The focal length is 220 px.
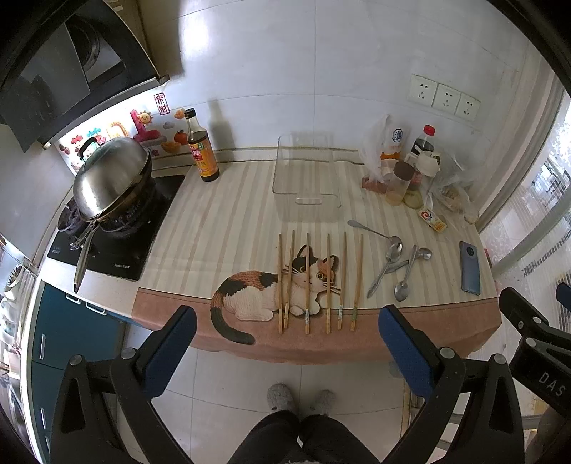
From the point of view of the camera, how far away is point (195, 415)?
0.818m

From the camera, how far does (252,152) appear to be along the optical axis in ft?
2.134

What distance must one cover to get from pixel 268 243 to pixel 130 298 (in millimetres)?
380

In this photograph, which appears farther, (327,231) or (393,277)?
(327,231)

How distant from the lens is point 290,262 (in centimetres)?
46.7

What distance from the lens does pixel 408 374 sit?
0.072 metres

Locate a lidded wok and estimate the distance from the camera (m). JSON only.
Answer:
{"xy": [110, 178], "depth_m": 0.404}

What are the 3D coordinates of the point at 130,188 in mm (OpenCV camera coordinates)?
(-397, -135, 447)

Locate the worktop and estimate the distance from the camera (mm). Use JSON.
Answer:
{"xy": [228, 214], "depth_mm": 553}

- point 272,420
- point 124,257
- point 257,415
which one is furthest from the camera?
point 257,415

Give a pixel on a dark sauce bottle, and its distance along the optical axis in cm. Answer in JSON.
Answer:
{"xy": [201, 146], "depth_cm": 52.5}

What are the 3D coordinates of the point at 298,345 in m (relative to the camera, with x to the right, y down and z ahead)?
(0.023, 0.193, 0.376)

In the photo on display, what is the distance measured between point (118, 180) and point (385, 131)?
69.9cm

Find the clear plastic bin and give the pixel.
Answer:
(307,178)

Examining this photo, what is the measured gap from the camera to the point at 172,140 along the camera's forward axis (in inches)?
24.26

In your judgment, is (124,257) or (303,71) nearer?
(303,71)

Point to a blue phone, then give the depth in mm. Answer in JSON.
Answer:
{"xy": [469, 268], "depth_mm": 419}

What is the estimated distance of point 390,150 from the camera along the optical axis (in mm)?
512

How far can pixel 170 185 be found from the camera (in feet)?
2.100

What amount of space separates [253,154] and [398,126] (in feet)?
1.455

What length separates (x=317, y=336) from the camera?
38.3cm

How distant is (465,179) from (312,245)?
1.637 ft
